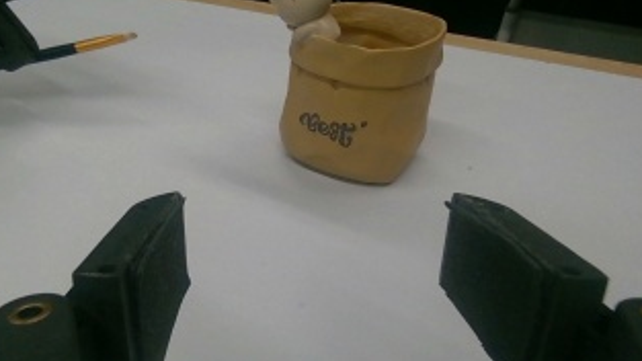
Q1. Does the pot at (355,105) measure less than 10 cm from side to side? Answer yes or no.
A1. Yes.

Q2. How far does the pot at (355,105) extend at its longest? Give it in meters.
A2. 0.100 m.

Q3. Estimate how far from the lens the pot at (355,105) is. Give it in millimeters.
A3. 218 mm.

